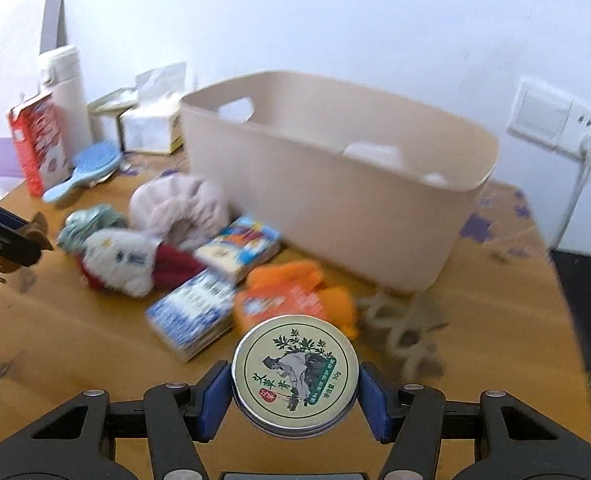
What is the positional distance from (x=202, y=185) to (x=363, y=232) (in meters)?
0.144

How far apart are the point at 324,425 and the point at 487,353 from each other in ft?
0.673

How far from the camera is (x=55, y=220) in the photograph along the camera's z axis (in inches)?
13.91

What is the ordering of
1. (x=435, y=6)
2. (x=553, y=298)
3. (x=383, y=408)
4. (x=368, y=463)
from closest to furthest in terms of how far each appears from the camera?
(x=383, y=408), (x=368, y=463), (x=553, y=298), (x=435, y=6)

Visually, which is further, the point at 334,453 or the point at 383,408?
the point at 334,453

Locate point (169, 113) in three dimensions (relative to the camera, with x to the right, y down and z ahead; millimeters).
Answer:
(-166, -173, 451)

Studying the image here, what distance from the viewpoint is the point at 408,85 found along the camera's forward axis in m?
0.461

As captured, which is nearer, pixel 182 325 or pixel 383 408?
pixel 383 408

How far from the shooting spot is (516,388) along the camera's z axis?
225mm

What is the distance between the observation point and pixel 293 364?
113mm

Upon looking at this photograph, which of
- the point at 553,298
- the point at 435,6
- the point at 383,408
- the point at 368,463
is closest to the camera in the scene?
the point at 383,408

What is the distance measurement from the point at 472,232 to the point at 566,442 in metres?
0.346

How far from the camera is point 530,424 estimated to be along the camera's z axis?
2.56 inches

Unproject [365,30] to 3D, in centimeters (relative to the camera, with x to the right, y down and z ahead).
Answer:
(9.6, -29.1, 44.0)

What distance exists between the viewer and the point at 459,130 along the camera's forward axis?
35.1 cm

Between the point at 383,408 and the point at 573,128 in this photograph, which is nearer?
the point at 383,408

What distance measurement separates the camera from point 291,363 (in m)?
0.113

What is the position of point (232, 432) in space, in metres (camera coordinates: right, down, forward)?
(-0.037, 0.112, 0.193)

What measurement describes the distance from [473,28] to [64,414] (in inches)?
21.80

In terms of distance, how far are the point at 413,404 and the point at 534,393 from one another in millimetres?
223

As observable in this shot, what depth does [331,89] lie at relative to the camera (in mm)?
417

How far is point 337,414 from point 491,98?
489mm

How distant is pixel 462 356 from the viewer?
0.247 metres
